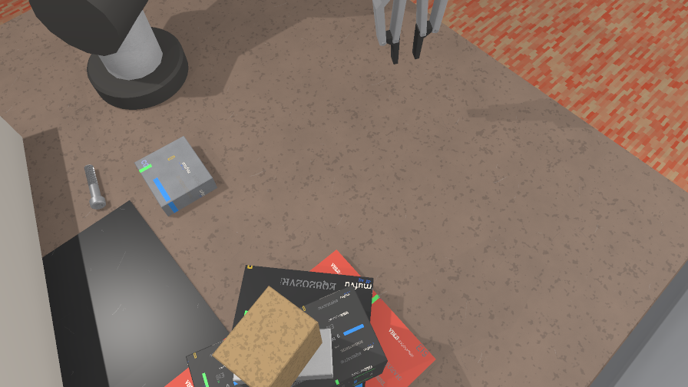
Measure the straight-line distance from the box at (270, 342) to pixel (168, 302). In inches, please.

11

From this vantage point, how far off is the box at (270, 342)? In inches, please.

13

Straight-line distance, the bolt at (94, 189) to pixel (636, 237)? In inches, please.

28

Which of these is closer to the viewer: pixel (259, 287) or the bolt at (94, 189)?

pixel (259, 287)

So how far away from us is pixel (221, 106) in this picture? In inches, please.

28

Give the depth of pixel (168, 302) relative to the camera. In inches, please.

23

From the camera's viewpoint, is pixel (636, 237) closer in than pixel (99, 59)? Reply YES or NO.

YES.

